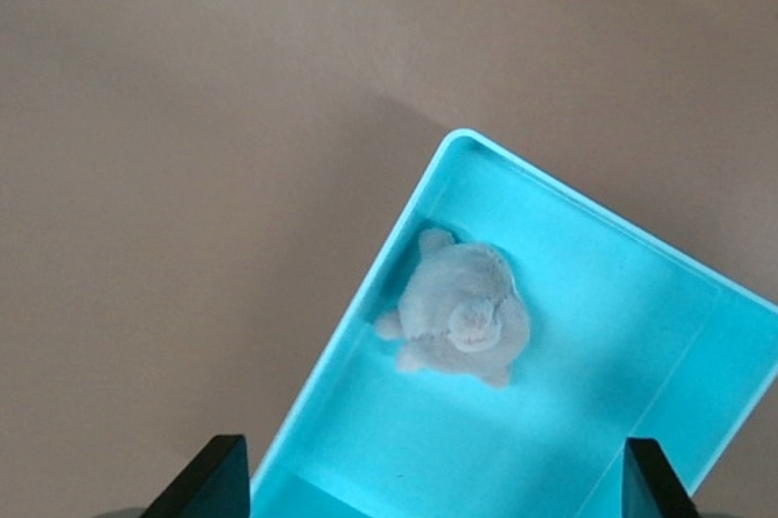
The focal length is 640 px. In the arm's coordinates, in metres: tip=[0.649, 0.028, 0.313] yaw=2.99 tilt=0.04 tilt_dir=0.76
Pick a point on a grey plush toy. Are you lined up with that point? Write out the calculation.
Grey plush toy: at (461, 321)
Spot straight below the gripper: (470, 282)
Gap right in the image ~ -0.006 m
Gap up in the image ~ -0.020 m
Image right, in the arm's axes = (cos(yaw), sin(yaw)) = (cos(2.99), sin(2.99)) = (-0.989, 0.151)
Image up, in the arm's axes = (-sin(yaw), cos(yaw)) = (-0.151, -0.989)
Move = gap right * image right + gap up * image up = -0.006 * (-0.989, 0.151) + (-0.020) * (-0.151, -0.989) = (0.009, 0.019) m
New position = tip + move = (0.649, 0.028) + (0.009, 0.019) = (0.658, 0.047) m
Distance to move = sqrt(0.009**2 + 0.019**2) = 0.021 m
Lined up (within 0.02 m)? 0.021 >= 0.02, so no
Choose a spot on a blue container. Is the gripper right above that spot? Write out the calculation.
Blue container: at (425, 497)
Spot straight below the gripper: (470, 282)
Gap right in the image ~ -0.044 m
Gap up in the image ~ -0.190 m
Image right, in the arm's axes = (cos(yaw), sin(yaw)) = (cos(2.99), sin(2.99)) = (-0.989, 0.151)
Image up, in the arm's axes = (-sin(yaw), cos(yaw)) = (-0.151, -0.989)
Move = gap right * image right + gap up * image up = -0.044 * (-0.989, 0.151) + (-0.190) * (-0.151, -0.989) = (0.072, 0.181) m
New position = tip + move = (0.649, 0.028) + (0.072, 0.181) = (0.721, 0.209) m
Distance to move = sqrt(0.072**2 + 0.181**2) = 0.195 m
Lined up (within 0.02 m)? 0.195 >= 0.02, so no
